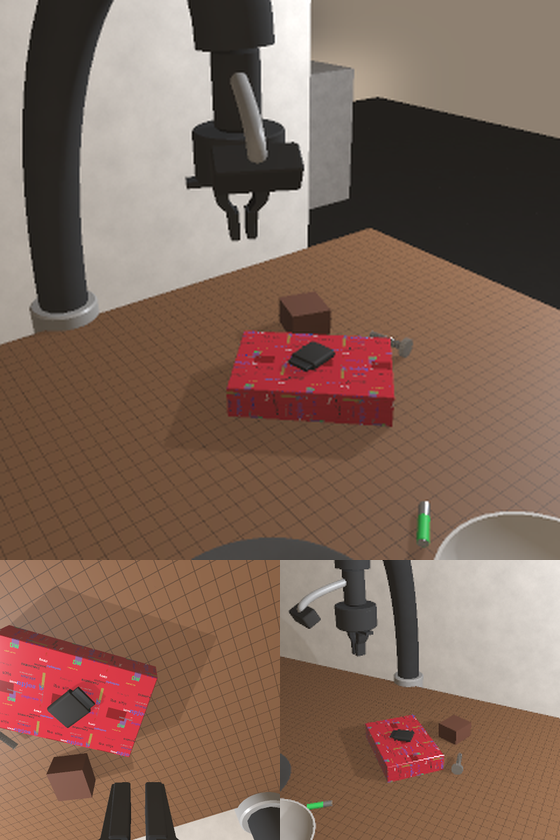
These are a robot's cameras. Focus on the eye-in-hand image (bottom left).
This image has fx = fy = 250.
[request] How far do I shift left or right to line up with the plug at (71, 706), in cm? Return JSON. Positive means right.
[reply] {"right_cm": -7.5}
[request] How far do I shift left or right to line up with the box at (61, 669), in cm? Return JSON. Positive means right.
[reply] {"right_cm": -8.3}
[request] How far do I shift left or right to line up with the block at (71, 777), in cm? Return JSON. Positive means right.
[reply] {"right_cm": -9.3}
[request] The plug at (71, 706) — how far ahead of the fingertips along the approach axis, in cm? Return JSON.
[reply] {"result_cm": 16.9}
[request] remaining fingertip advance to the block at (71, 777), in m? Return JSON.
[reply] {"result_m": 0.181}
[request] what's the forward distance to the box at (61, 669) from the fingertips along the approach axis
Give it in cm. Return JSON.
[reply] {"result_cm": 17.9}
